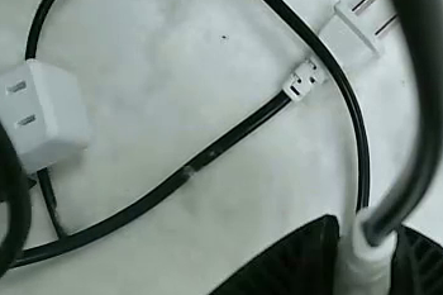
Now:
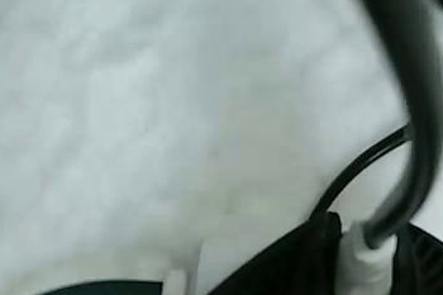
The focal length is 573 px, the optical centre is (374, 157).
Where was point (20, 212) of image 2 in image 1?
out of view
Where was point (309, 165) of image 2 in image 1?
[28, 3]
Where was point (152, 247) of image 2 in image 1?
out of view
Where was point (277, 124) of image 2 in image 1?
out of view
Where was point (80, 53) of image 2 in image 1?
out of view
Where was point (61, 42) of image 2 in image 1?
out of view
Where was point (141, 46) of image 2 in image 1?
out of view
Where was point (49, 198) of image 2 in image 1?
out of view
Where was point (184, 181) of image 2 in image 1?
out of view
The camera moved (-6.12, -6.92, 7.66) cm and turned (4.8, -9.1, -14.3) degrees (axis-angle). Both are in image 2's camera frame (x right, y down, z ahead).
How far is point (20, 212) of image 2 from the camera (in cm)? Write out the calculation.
Match in image 1: out of view, so can't triangulate
Estimated depth ≈ 17.6 cm
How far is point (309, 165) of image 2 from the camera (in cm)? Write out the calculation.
Match in image 1: (28, 3)
Lens distortion: small
Corrected for the turn = (28, 3) rotated by (-4.8, 9.1, 14.3) degrees = (185, 0)
Disparity in y = 0 − 165 = -165 px
Pixels from centre = 0 − 157 = -157 px
Depth = (focal length × move down − pixels from centre × move ahead) ÷ disparity = (573 × (-6.92) − (-157) × 7.66) ÷ (-165) = (-3965.16 − (-1202.62)) ÷ (-165) = -2762.54 ÷ (-165) = 16.7 cm
